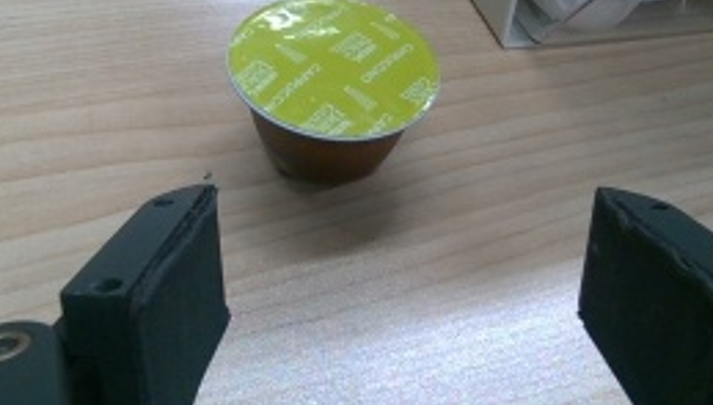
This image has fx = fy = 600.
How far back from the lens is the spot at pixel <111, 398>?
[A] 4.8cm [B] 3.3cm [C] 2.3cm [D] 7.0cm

[D] 7.0cm

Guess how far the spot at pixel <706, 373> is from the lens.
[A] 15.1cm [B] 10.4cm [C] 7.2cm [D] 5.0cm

[C] 7.2cm

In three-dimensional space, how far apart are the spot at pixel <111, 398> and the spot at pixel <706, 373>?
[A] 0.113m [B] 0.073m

[B] 0.073m

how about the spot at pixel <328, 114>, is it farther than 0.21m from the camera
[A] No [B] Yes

[A] No

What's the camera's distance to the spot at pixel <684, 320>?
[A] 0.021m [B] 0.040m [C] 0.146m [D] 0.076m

[D] 0.076m

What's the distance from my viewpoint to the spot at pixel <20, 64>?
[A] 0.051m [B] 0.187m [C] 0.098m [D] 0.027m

[B] 0.187m

